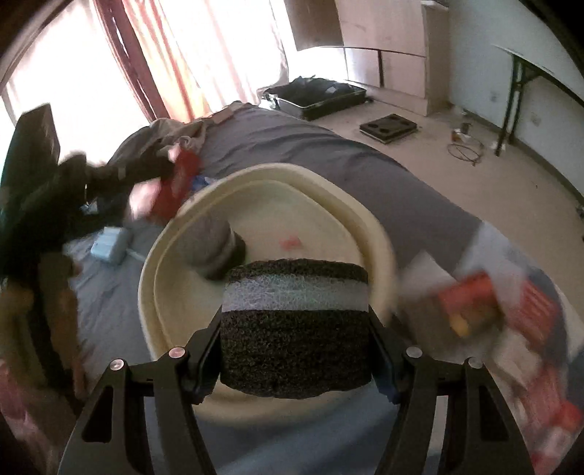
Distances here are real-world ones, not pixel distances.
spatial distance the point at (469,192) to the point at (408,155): 40.0 cm
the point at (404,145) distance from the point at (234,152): 110.6 cm
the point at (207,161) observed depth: 46.7 cm
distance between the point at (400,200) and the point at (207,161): 41.5 cm
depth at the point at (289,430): 16.6 cm
